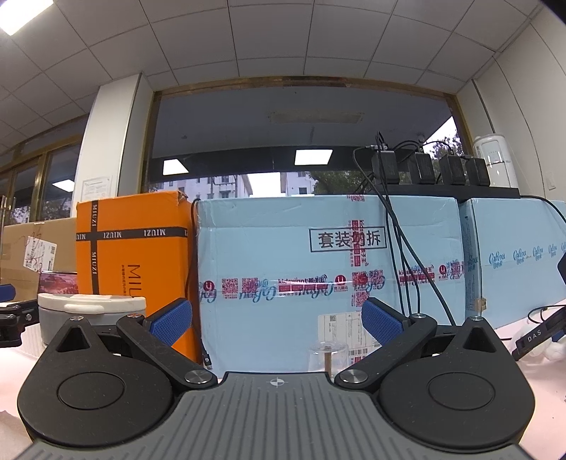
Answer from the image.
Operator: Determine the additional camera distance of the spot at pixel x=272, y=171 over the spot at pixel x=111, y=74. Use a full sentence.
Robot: Taking the spot at pixel x=111, y=74 as the reference, the spot at pixel x=272, y=171 is farther away by 211 centimetres.
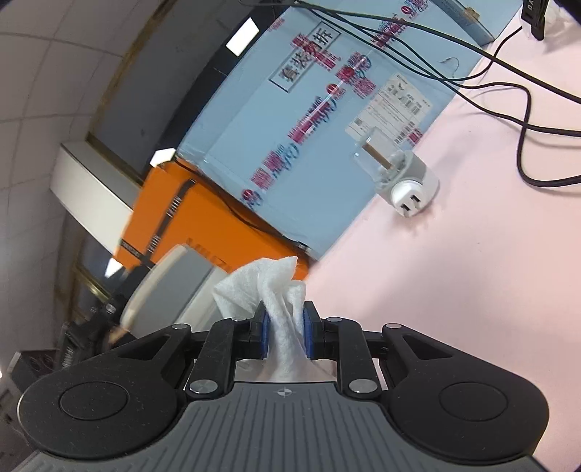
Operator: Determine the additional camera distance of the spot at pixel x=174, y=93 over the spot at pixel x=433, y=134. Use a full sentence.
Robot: Taking the spot at pixel x=433, y=134 as the reference, the spot at pixel x=174, y=93 is farther away by 264 centimetres.
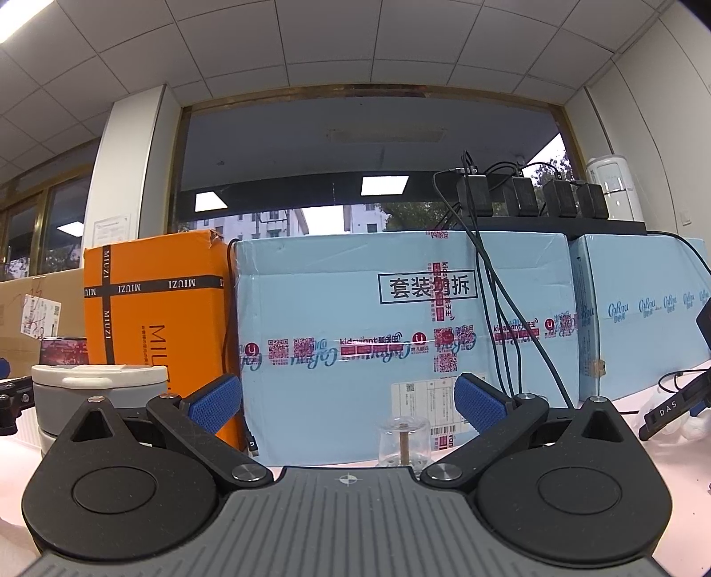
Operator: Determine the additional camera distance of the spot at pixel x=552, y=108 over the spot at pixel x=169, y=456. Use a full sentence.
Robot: Taking the spot at pixel x=169, y=456 as the reference, the spot at pixel x=552, y=108 is farther away by 217 centimetres.
